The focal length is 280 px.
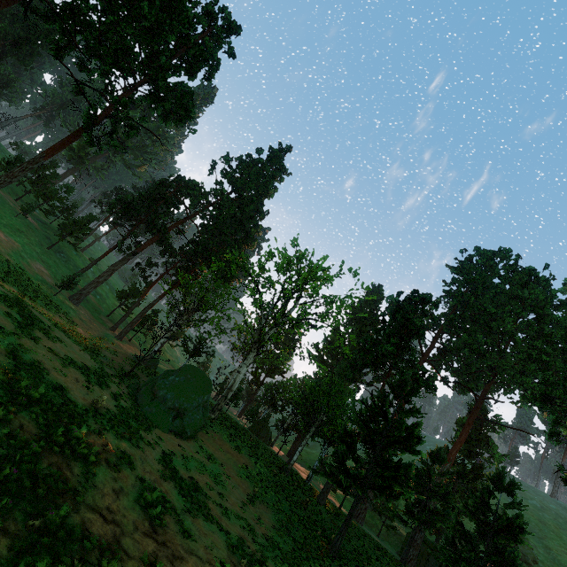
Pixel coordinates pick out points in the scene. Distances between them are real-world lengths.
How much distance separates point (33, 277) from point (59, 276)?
10.8m

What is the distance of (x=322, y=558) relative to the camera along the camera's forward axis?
18266 mm

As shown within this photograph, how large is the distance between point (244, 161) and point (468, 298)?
4404 centimetres

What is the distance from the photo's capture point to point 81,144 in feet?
210

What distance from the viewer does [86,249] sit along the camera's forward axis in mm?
62656

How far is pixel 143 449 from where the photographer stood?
15.3 m

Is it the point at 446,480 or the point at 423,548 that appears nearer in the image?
the point at 423,548

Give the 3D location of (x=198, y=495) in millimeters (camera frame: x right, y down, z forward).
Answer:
(-4752, 11917, 15922)

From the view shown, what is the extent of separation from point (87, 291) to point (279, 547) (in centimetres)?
3668

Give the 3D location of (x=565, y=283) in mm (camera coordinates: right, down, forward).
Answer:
(46935, -74, 47156)

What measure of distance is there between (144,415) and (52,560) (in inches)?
625

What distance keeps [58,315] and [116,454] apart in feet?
78.1

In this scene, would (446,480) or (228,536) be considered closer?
(228,536)

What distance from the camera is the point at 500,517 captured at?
862 inches

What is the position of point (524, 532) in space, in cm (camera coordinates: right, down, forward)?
(1730, 1787, 2039)

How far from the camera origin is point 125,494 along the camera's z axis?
10719mm

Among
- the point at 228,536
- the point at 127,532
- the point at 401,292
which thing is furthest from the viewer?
the point at 401,292

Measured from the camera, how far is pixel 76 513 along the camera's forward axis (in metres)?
8.28

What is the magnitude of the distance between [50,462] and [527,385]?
45744 mm

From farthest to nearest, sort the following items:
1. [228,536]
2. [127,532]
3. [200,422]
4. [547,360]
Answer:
[547,360] → [200,422] → [228,536] → [127,532]

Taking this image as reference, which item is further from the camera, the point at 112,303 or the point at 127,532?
the point at 112,303

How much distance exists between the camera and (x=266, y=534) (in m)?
17.2

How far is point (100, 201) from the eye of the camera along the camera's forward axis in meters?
60.5
